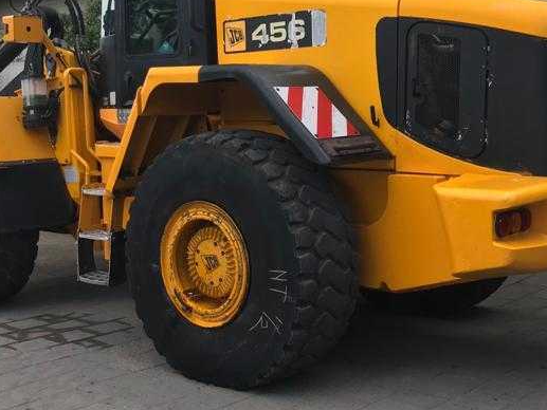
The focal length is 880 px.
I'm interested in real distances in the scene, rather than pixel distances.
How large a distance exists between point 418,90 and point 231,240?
3.91ft

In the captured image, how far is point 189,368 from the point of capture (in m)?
4.64

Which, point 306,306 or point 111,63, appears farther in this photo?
point 111,63

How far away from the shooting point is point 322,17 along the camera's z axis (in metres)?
4.53

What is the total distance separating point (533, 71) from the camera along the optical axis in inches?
162

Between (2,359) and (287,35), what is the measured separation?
8.35 feet

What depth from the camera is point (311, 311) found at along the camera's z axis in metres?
4.12

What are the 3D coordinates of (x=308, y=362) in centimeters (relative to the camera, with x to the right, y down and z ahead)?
(17, 77, 432)

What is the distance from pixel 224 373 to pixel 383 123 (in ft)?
4.91

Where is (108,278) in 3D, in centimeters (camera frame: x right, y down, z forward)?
(-101, 45, 540)

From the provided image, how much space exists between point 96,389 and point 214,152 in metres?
1.41

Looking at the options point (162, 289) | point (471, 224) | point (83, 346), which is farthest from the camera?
point (83, 346)

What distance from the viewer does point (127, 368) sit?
16.4 ft

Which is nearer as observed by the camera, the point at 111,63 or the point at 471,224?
the point at 471,224

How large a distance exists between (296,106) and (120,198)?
1.72 metres

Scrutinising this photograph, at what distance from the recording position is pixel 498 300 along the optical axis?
21.6ft

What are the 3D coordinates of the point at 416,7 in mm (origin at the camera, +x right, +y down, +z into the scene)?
(699, -965, 4249)

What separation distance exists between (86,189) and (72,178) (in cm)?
40

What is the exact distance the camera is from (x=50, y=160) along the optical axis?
620 cm

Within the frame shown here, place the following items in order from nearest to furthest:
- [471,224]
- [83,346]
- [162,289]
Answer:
[471,224]
[162,289]
[83,346]

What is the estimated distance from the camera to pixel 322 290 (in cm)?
411

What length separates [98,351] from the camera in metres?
5.39

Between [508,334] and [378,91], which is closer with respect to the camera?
[378,91]
